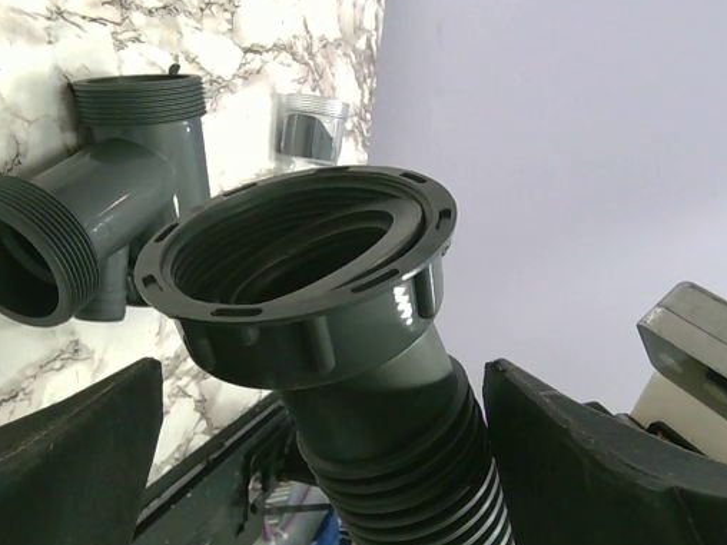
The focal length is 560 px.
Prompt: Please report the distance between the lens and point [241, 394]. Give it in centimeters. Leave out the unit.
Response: 49.7

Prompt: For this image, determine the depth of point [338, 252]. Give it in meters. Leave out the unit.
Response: 0.152

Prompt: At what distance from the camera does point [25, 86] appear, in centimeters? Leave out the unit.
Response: 23.3

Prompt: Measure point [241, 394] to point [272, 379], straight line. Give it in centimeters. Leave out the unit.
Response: 40.8

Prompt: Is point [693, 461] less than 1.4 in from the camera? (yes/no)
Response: No.

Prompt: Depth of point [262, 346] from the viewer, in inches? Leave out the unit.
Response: 4.1

